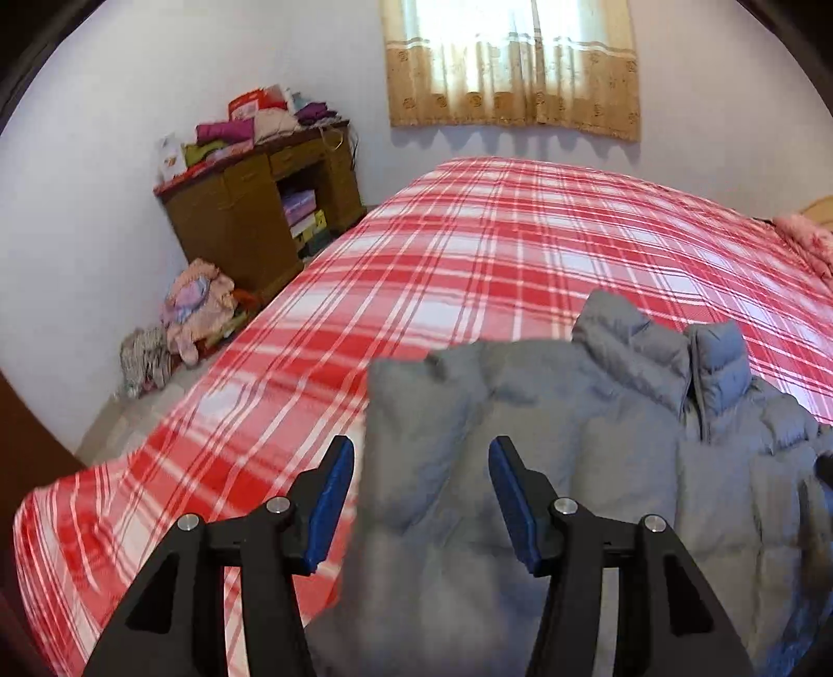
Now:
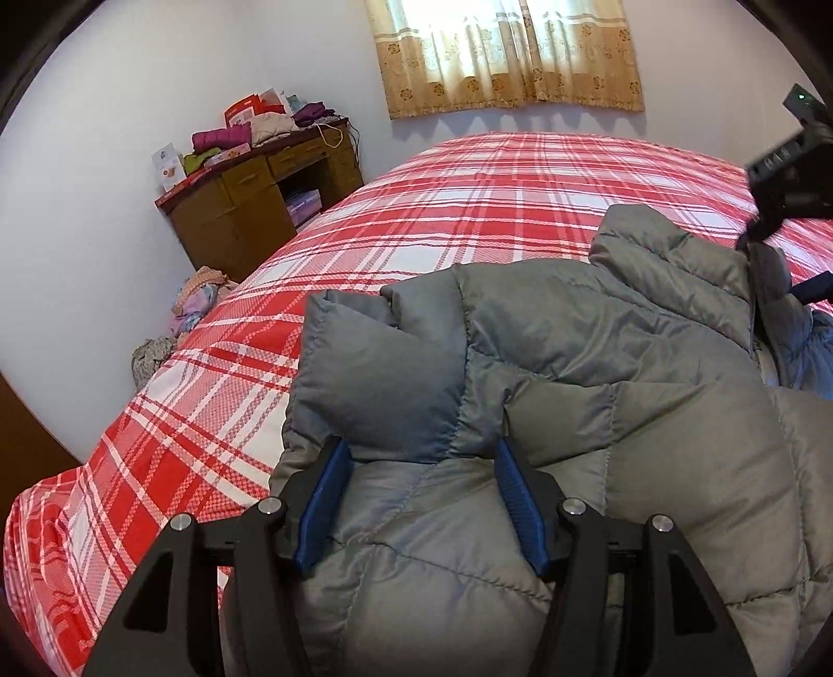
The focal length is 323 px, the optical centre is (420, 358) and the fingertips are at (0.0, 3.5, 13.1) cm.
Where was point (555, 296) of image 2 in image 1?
[545, 370]
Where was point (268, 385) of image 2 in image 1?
[333, 417]
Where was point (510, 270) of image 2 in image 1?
[516, 348]
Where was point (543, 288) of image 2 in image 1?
[537, 364]
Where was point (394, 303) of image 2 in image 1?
[441, 372]
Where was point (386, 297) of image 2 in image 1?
[434, 365]
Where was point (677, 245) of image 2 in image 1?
[639, 331]
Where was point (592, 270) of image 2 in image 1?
[572, 349]
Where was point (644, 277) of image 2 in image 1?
[608, 357]
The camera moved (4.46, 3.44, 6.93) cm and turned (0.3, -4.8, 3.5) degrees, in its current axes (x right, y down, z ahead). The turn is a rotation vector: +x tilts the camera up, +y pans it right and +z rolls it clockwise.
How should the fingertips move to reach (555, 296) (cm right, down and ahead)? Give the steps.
In image 1: (545, 370)
Lens distortion: too large to triangulate
Estimated depth ~ 13.8 cm
Right of the camera ~ 6.3 cm
Down from the camera ~ -2.9 cm
Offset = (right, down, depth) - fingertips = (6.3, -2.9, 13.8) - (0.0, 3.5, 13.1) = (6.3, -6.4, 0.7) cm
Between the fingers? no
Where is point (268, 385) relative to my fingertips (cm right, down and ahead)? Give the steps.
In image 1: (333, 417)
Lens distortion: too large to triangulate
Estimated depth ~ 17.7 cm
Right of the camera ~ -9.0 cm
Down from the camera ~ 1.6 cm
Offset = (right, down, depth) - fingertips = (-9.0, 1.6, 17.7) - (0.0, 3.5, 13.1) = (-9.0, -1.9, 4.6) cm
Between the fingers? no
